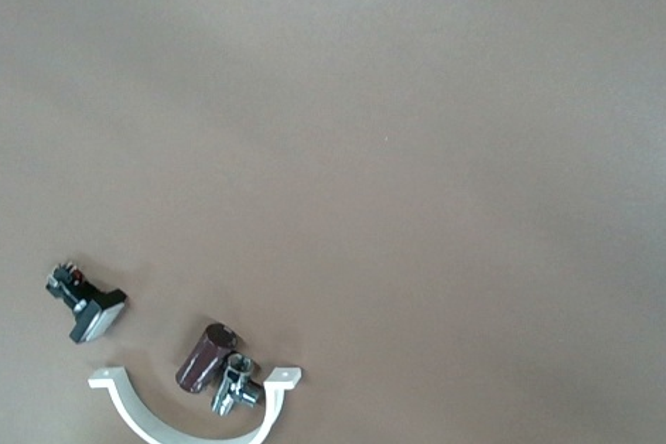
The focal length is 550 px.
If a hook dragged the white curved clip horizontally until it reached the nearer side edge of the picture, would it move right or left?
[a] right
[b] left
b
A curtain is raised over the photo from its bottom edge. Which of the small dark cylinder near (207, 357) or the white curved clip gets covered first?
[a] the small dark cylinder
[b] the white curved clip
b
Does the small dark cylinder near (207, 357) lie within pixel columns 0 to width / 2?
[a] yes
[b] no
a
